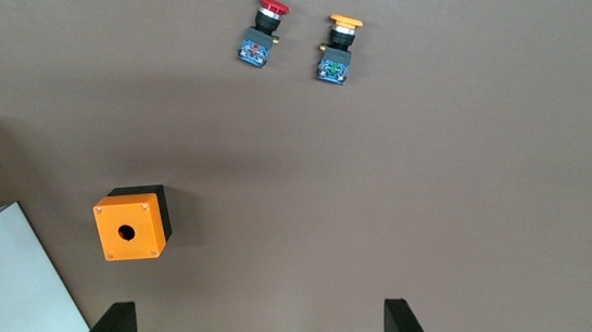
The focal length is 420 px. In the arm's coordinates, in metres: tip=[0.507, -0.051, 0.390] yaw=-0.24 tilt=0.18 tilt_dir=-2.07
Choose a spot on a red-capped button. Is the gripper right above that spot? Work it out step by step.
Red-capped button: pixel (272, 5)
Going straight down, the gripper lands at: (290, 113)
Offset right in the image ≈ -0.019 m
Offset up in the image ≈ 0.131 m
Image right, in the arm's axes = (cos(yaw), sin(yaw)) = (cos(-0.24), sin(-0.24)) = (0.971, -0.238)
Image up, in the arm's axes = (-sin(yaw), cos(yaw)) = (0.238, 0.971)
Move = offset right * image right + offset up * image up = -0.019 * (0.971, -0.238) + 0.131 * (0.238, 0.971) = (0.013, 0.132) m
Goal = tip + move = (0.507, -0.051) + (0.013, 0.132) = (0.520, 0.081) m
Length of the move = sqrt(0.013^2 + 0.132^2) = 0.133 m
Lined up (within 0.02 m)? 0.133 >= 0.02, so no
